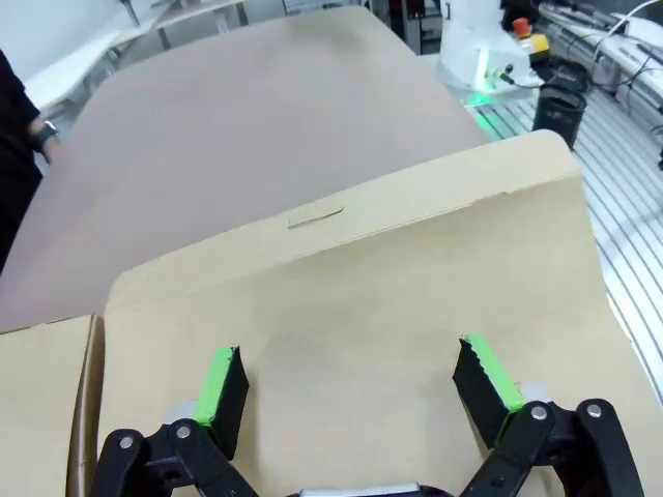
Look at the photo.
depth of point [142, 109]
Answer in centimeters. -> Close to 49.9 cm.
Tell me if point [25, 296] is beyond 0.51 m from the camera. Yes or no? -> no
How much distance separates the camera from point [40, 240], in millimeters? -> 353 mm, roughly.
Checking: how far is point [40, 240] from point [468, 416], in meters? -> That's roughly 0.465 m.
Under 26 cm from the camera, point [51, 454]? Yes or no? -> yes
